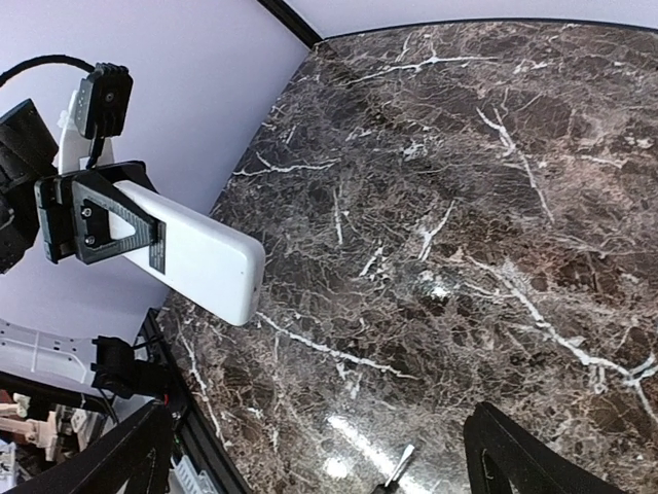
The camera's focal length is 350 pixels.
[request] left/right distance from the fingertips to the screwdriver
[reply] Roughly 0.075 m right.
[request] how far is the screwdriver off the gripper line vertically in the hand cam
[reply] Moving 0.204 m down aligns it.
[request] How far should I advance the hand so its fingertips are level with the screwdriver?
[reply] 0.099 m in the pointing direction.
